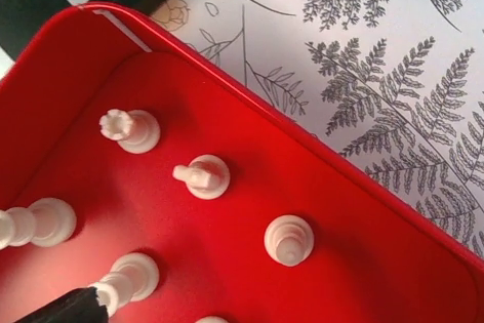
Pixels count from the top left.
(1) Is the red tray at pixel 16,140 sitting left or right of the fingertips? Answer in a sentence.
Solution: The red tray at pixel 16,140 lies to the gripper's left.
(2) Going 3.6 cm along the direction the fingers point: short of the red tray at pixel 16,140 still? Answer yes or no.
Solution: Yes
